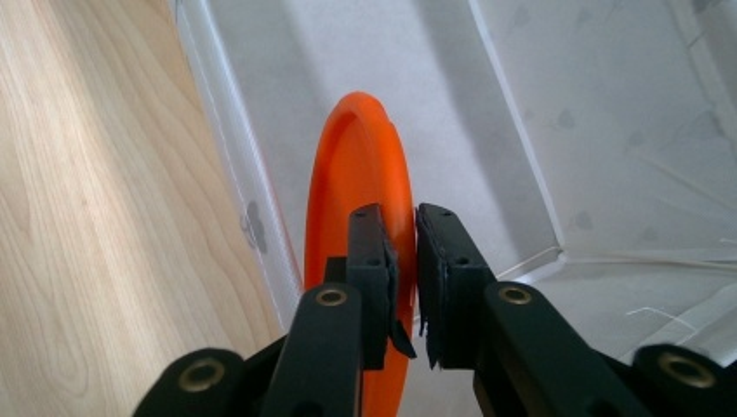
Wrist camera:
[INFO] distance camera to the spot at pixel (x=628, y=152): 29.1 cm
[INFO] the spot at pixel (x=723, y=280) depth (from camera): 22.3 cm
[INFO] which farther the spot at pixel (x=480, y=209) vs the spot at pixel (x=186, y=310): The spot at pixel (x=480, y=209)
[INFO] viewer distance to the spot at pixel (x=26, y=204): 26.4 cm
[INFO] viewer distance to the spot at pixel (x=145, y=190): 28.4 cm
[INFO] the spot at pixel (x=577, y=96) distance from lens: 31.6 cm
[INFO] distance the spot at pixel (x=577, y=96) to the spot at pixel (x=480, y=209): 12.5 cm
